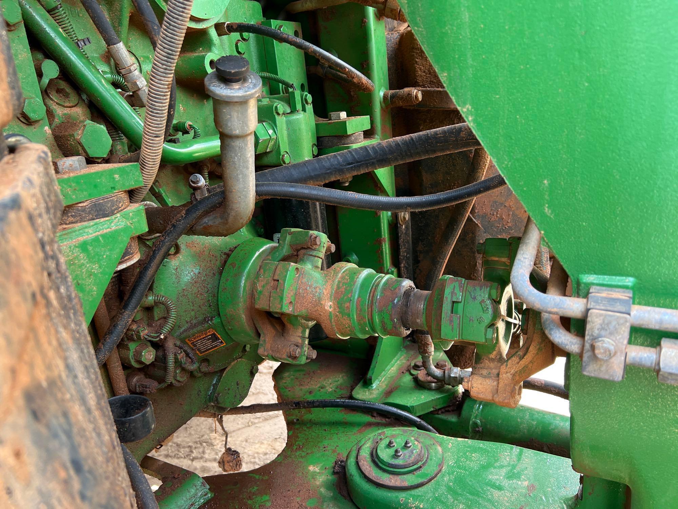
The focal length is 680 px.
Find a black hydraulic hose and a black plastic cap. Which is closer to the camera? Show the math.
Black hydraulic hose: pixel (376, 199), depth ≈ 127.2 cm
Black plastic cap: pixel (132, 416), depth ≈ 102.6 cm
Depths: 102.6 < 127.2
Closer: black plastic cap
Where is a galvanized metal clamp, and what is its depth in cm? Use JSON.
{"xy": [606, 332], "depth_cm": 84.3}
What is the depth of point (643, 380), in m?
0.91
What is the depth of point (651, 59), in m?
0.81
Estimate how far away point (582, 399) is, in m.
0.95
